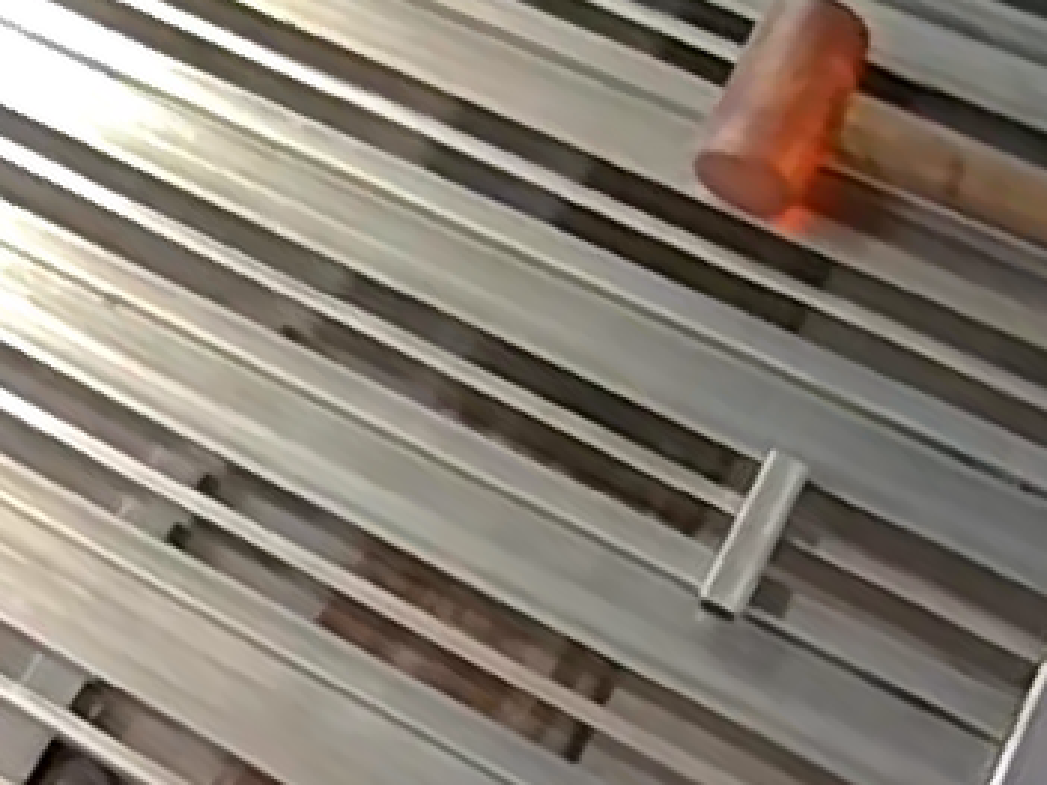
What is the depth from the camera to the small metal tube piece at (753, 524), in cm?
79.6
